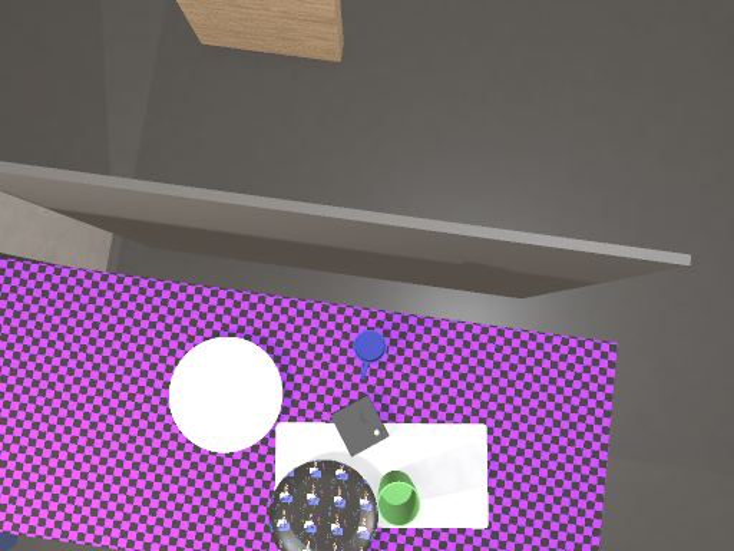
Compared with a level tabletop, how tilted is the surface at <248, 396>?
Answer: 0°
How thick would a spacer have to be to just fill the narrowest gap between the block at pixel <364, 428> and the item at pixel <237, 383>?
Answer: 10.5 centimeters
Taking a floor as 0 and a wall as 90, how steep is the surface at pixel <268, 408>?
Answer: 20°
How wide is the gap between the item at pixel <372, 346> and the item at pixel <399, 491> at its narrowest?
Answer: 19.9 centimeters
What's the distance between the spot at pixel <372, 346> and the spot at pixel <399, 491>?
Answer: 30.6 centimeters
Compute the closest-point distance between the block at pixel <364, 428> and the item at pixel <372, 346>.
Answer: 3.8 centimeters
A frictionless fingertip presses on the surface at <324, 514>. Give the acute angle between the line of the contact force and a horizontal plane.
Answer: 90°
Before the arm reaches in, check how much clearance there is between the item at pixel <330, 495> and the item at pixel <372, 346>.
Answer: 17.7 centimeters
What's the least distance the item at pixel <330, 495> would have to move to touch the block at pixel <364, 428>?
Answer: 1.7 centimeters
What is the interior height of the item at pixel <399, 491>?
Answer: 10.0 centimeters
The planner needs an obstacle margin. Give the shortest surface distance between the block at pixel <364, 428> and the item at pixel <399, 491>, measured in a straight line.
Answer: 6.6 centimeters
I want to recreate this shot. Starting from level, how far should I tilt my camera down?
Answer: 84°
